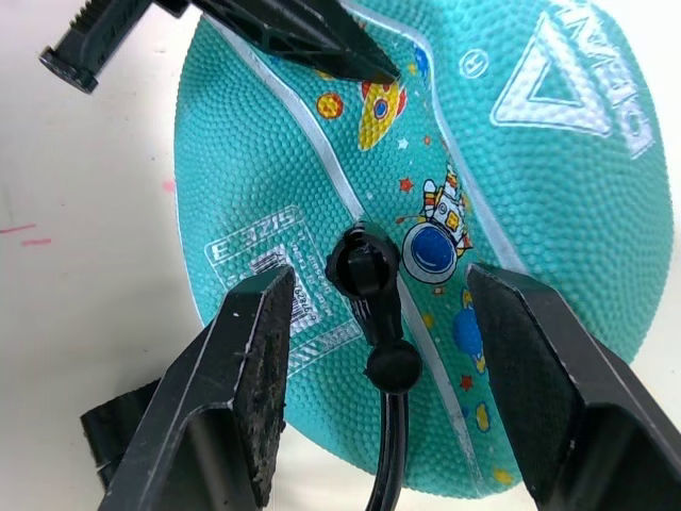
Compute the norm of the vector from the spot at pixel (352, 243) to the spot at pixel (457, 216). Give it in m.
0.037 m

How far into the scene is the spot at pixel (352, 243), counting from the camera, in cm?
10.1 cm

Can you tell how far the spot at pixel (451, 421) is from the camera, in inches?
4.7 in

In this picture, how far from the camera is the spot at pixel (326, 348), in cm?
13.4 cm

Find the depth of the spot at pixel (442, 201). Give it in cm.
12.6 cm

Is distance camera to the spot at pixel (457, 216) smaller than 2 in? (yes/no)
no

